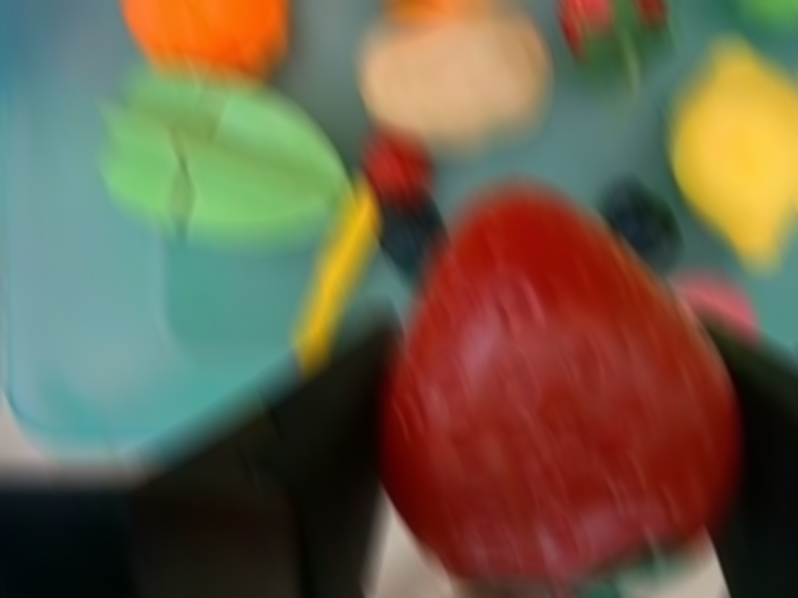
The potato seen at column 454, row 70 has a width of 4 cm.
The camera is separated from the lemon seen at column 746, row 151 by 20 cm.
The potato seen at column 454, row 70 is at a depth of 20 cm.
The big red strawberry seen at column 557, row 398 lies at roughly 7 cm from the camera.
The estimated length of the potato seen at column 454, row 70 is 6 cm.
